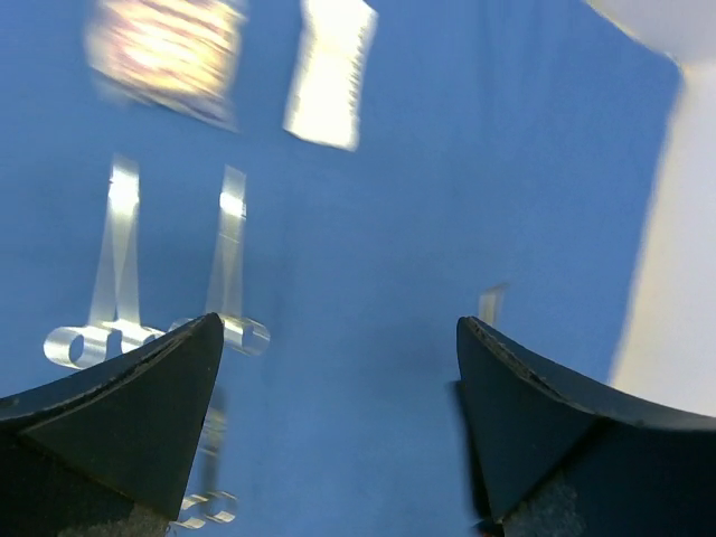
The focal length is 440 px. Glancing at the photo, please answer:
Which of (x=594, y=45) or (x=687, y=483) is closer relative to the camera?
(x=687, y=483)

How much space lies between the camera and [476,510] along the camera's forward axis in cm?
58.1

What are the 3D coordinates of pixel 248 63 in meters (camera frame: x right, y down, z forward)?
(-0.085, -0.167, 0.347)

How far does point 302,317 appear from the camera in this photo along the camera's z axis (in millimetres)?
409

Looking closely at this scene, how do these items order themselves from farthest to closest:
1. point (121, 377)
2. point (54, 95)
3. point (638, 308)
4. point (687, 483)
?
1. point (638, 308)
2. point (54, 95)
3. point (121, 377)
4. point (687, 483)

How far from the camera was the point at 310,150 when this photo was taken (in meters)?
0.384

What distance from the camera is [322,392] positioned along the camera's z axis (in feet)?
1.423

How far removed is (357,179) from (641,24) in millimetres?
463

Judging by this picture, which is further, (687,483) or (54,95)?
(54,95)

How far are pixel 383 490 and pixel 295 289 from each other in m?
0.264

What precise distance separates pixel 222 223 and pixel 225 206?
0.014 meters

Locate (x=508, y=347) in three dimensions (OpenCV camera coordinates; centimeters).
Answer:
(3.9, 1.9, 11.1)

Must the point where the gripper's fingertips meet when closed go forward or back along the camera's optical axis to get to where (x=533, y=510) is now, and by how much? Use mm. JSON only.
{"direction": "back", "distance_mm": 63}

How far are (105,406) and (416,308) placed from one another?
0.407 meters

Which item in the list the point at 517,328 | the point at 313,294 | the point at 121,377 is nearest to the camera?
the point at 121,377

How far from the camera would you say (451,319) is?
498mm

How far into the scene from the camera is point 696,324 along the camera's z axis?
2.097ft

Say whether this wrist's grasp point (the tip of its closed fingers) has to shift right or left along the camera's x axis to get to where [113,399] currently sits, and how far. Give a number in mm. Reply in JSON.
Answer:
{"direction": "left", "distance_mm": 41}

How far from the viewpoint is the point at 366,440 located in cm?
47.1

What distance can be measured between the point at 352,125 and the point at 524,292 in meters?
0.305

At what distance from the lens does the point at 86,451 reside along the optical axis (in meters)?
0.075

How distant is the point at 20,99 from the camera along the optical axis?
0.932 ft

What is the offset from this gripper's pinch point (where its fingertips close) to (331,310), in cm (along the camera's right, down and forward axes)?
(-1.8, 1.8, 27.3)

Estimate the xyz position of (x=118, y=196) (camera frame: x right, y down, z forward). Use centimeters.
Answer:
(-17.4, -5.7, 32.0)

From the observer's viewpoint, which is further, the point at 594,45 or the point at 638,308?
the point at 638,308

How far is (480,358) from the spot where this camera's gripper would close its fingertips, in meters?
0.049

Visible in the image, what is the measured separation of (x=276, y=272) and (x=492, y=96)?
0.300 meters
